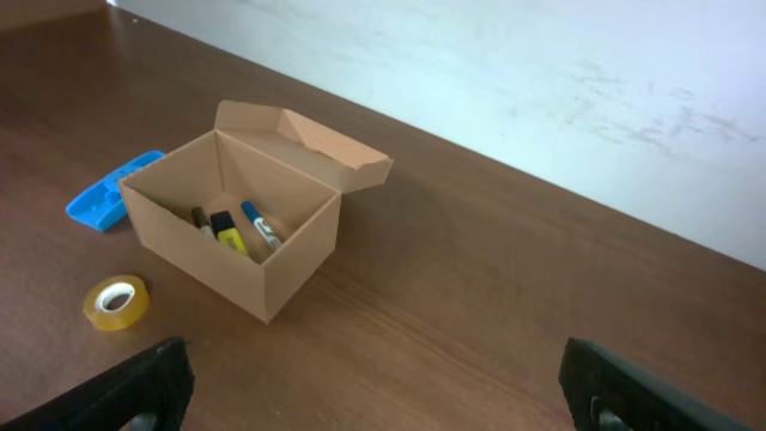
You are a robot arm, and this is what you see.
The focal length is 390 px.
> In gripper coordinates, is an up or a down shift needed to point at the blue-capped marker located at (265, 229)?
You'd move down.
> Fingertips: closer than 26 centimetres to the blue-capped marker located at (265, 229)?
No
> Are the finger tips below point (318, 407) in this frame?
No.
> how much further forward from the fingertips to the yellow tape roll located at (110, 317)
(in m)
Approx. 0.231 metres.
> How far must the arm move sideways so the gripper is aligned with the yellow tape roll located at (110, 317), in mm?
Looks like 269 millimetres left.
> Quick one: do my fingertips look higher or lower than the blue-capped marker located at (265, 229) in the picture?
The fingertips are lower in the picture.
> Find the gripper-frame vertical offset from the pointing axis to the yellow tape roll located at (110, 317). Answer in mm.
Shift 182 millimetres down.
